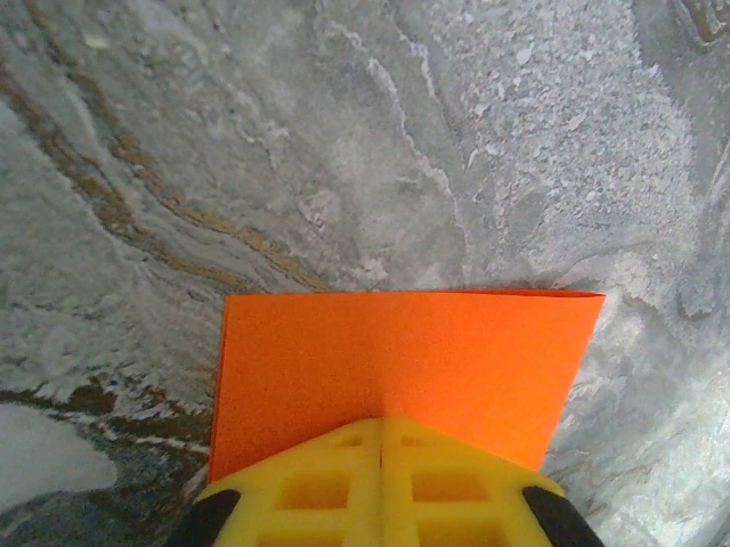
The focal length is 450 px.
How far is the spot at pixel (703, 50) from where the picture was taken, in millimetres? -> 116 mm
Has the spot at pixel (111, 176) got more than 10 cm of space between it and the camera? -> no
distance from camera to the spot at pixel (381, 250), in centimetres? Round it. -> 8 cm
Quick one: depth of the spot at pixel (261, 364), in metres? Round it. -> 0.07 m
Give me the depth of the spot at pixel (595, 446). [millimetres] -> 162 mm
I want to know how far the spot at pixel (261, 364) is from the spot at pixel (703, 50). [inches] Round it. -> 5 in
